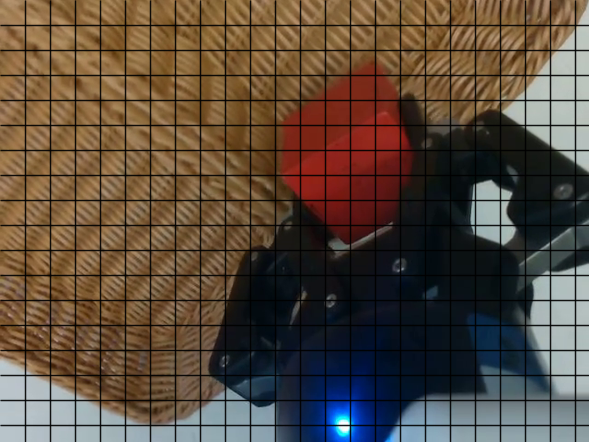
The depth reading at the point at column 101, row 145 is 34.8 cm.
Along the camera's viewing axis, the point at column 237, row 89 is 32.3 cm out.
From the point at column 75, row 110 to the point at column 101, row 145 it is 2.6 cm.
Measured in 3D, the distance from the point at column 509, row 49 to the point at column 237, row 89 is 14.8 cm.
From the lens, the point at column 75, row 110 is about 33.5 cm away.
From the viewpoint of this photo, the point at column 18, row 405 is 48.0 cm away.
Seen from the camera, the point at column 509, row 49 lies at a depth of 29.5 cm.
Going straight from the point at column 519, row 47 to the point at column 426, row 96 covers 5.4 cm.
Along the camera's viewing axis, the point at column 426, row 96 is 32.3 cm out.
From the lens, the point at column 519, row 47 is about 29.1 cm away.
